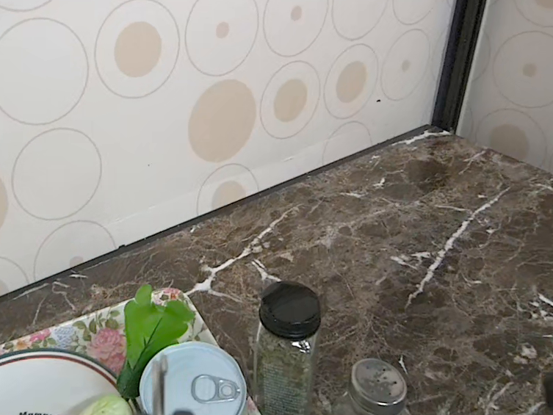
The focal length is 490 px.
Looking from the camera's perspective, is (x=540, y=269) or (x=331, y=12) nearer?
(x=540, y=269)

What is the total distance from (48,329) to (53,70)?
240 mm

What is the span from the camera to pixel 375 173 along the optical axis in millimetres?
735

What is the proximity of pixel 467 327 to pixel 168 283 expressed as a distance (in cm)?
28.6

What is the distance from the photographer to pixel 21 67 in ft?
1.43

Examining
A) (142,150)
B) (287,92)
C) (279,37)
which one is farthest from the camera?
(287,92)

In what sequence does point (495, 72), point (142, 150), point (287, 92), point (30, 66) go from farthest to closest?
point (495, 72) → point (287, 92) → point (142, 150) → point (30, 66)

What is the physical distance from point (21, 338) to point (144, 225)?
222 mm

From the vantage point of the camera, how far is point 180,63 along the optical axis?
1.821 ft

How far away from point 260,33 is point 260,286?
28.9 centimetres

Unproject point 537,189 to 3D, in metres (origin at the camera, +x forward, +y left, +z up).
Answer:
(0.722, -0.316, 0.026)

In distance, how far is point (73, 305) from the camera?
0.49 m

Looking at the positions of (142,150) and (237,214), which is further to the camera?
(237,214)

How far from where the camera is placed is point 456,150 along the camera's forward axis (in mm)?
797

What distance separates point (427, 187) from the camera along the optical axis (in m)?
0.71

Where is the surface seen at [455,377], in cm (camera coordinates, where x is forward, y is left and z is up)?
(47.2, -14.0, -13.0)

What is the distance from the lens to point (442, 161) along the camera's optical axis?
0.77 metres

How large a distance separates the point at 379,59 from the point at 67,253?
1.704 ft

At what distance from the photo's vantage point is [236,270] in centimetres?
55.5

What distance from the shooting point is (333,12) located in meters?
0.68

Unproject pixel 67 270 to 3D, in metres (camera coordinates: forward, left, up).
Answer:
(0.559, 0.250, -0.072)

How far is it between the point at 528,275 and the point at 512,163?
235mm

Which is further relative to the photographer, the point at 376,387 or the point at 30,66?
the point at 30,66
